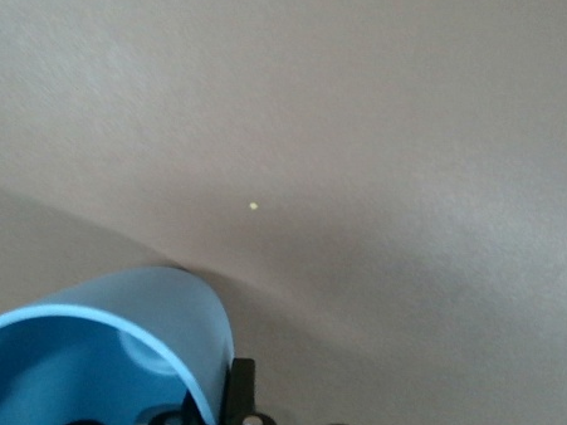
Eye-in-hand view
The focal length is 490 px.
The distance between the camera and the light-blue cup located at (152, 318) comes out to 12.8 cm.
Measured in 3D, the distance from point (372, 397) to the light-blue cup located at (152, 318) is 15.8 cm.
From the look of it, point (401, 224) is 23.8 cm from the camera.
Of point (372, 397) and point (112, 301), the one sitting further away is point (372, 397).
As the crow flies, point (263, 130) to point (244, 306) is 8.4 cm.
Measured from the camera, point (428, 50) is 22.9 cm away.
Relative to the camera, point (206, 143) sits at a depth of 22.1 cm.
